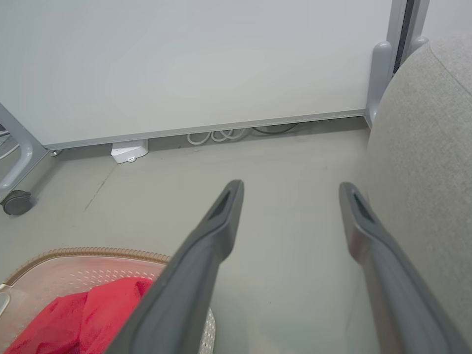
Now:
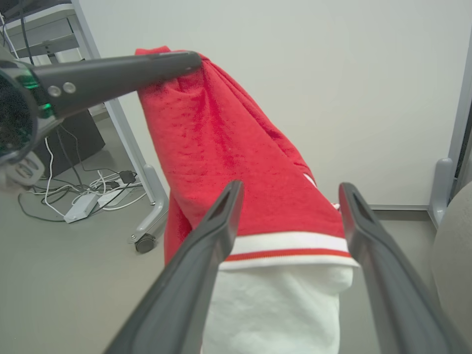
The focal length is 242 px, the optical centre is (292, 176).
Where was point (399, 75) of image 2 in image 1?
out of view
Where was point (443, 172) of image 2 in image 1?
[381, 62]
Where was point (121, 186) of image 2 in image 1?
out of view
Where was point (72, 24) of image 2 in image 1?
out of view
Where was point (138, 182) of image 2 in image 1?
[10, 128]
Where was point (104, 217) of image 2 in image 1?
out of view
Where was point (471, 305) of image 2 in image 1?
[410, 220]
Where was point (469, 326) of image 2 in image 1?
[407, 248]
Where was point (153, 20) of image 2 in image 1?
out of view
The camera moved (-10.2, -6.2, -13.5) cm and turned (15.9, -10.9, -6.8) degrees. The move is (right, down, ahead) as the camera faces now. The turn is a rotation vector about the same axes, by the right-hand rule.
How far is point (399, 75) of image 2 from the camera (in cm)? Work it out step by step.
Same point in image 1: out of view, so can't triangulate
Depth by eye ≈ 56.2 cm
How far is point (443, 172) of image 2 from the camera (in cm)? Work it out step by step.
Same point in image 1: (381, 62)
Lens distortion: small
With the camera's turn undone = (381, 62) rotated by (-15.9, 10.9, 6.8) degrees = (437, 143)
Shift in y = 143 - 172 = -29 px
Pixels from centre = 143 - 176 = -33 px
Depth = (focal length · move down - pixels from centre · move ahead) / shift = (242 · (-6.2) - (-33) · (-13.5)) / (-29) = (-1500.4 - 445.5) / (-29) = -1945.9 / (-29) = 67.1 cm
